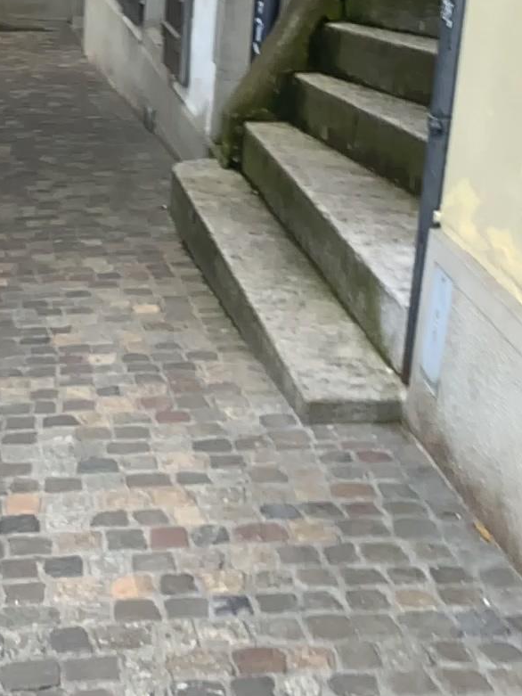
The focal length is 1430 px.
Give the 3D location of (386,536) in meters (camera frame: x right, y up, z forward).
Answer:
(0.26, -0.40, 3.06)

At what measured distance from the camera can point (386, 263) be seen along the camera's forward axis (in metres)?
4.20

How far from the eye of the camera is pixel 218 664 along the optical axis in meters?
2.54

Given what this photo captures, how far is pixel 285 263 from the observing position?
488 centimetres

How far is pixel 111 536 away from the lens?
302cm

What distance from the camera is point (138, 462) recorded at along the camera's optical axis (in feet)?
11.1

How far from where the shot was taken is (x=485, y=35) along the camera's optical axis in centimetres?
321

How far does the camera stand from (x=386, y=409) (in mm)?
3717

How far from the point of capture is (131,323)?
176 inches

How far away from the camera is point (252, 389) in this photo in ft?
12.7
